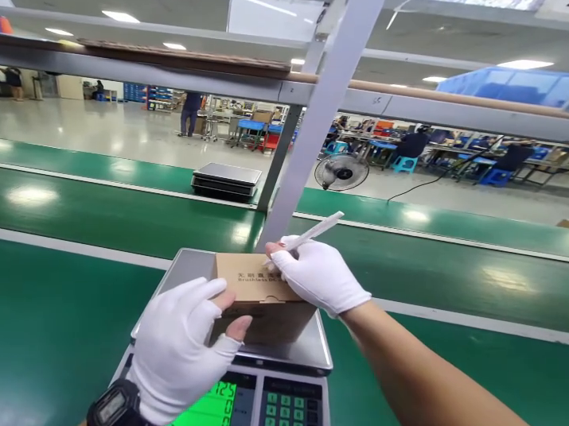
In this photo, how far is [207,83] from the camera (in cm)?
35.7

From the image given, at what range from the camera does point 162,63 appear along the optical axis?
327mm

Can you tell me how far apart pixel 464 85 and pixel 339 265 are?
0.484m

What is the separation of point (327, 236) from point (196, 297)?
0.692 meters

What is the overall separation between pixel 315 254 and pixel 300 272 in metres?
0.032

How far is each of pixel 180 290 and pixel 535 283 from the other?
1120 millimetres

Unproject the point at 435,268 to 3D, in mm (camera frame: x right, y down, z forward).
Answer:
(457, 219, 927)

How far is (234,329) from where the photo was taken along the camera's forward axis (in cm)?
27.6

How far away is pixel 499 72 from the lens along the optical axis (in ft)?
1.368

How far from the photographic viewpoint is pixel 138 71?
33.5cm

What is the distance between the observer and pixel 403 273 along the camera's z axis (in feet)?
2.902

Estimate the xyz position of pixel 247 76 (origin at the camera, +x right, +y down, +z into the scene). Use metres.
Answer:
(-0.055, -0.281, 0.350)

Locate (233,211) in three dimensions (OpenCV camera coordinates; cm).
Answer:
(-21.4, -1.1, 101.5)

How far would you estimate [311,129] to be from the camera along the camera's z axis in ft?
1.262

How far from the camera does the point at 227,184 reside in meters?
0.973

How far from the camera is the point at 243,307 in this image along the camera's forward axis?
0.306 meters

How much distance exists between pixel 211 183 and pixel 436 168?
28.247 feet
